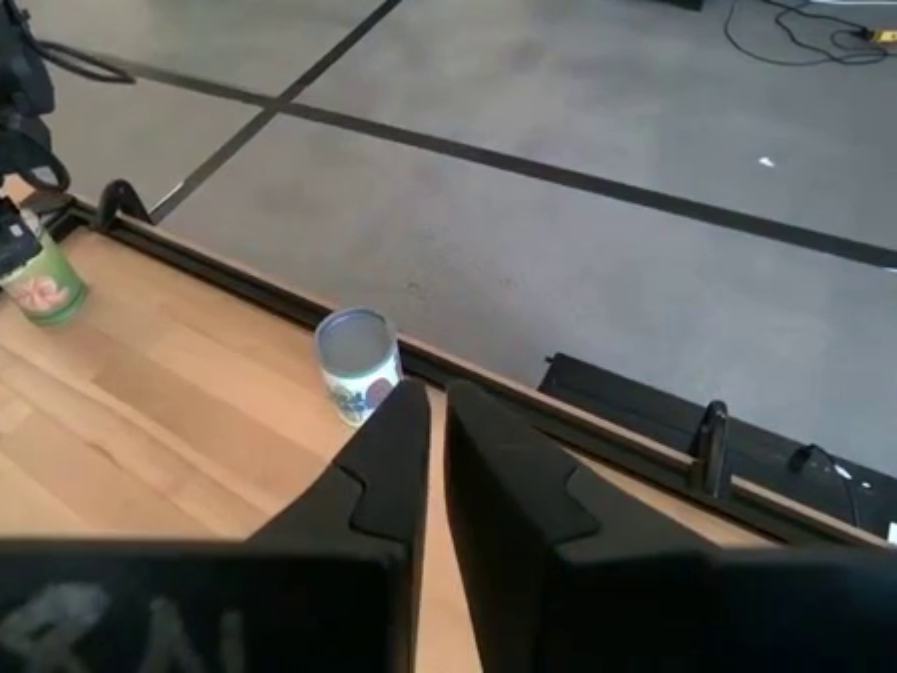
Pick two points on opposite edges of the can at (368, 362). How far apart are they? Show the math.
Physical size ≈ 5.9 cm
Opposite edges: (322, 374), (397, 355)
Size in pixels = √((397 - 322)² + (374 - 355)²) = 77 px
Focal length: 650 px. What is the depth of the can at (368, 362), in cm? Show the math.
Distance from the camera = focal length · physical size / size in pixels = 650 · 5.9 / 77 = 49.8 cm
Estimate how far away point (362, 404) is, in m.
0.512
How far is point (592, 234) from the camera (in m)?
1.802
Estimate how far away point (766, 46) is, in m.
2.250
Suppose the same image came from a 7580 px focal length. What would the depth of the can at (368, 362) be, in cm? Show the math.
Distance from the camera = focal length · physical size / size in pixels = 7580 · 5.9 / 77 = 580.8 cm
